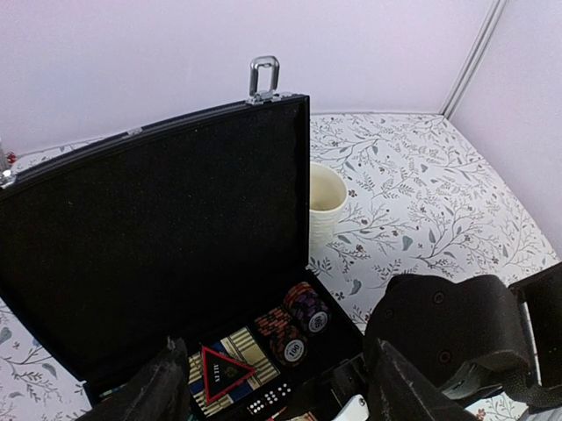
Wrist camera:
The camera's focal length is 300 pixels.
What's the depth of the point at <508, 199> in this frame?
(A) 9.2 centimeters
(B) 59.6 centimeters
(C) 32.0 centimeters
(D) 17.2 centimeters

B

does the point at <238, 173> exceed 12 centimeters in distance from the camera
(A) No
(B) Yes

B

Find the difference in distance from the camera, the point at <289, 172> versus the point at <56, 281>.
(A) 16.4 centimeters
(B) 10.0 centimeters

B

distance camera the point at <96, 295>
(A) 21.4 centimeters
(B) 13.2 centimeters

A

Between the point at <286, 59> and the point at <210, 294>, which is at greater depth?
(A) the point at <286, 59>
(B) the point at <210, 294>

A

